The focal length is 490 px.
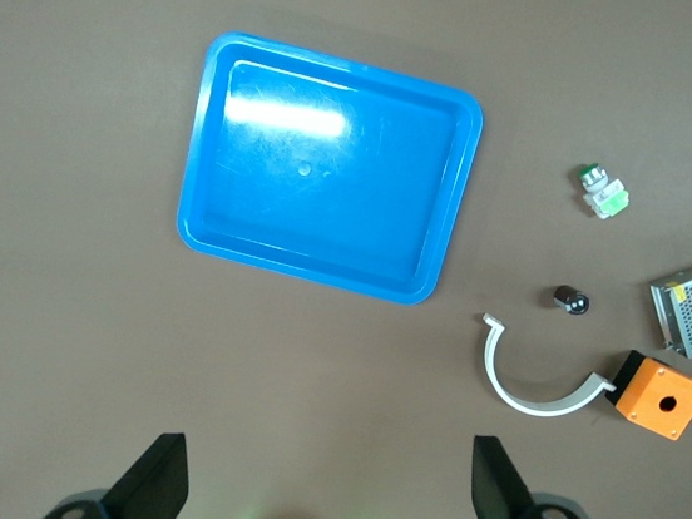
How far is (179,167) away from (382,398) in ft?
1.315

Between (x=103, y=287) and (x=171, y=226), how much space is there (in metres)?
0.128

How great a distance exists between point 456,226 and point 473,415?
0.261m

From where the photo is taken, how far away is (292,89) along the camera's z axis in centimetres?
59.3

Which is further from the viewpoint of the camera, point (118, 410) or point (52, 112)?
point (118, 410)

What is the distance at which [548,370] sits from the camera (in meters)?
0.636

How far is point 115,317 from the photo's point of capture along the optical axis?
65.7cm

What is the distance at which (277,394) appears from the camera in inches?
26.08

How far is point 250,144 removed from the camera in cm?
60.8

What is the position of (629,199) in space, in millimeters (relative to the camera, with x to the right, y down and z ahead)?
(353, -74, 593)

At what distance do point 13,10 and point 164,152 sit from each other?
0.235 m

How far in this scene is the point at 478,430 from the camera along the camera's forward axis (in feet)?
2.149

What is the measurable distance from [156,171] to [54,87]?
15.6cm

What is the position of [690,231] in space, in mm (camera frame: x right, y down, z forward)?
(432, -35, 595)

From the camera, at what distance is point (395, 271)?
624 mm

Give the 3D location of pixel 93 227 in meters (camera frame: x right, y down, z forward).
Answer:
(-0.327, -0.041, 0.638)

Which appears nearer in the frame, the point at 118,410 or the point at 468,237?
the point at 468,237

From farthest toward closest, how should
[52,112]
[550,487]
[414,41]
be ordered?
[550,487] > [52,112] > [414,41]

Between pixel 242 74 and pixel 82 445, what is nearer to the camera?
pixel 242 74

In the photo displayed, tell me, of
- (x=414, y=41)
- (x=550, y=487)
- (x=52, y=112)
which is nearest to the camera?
(x=414, y=41)

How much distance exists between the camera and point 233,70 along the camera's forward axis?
1.944 feet

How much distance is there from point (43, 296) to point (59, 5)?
0.362 metres

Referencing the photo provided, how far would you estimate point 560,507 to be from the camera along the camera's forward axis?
0.104 metres
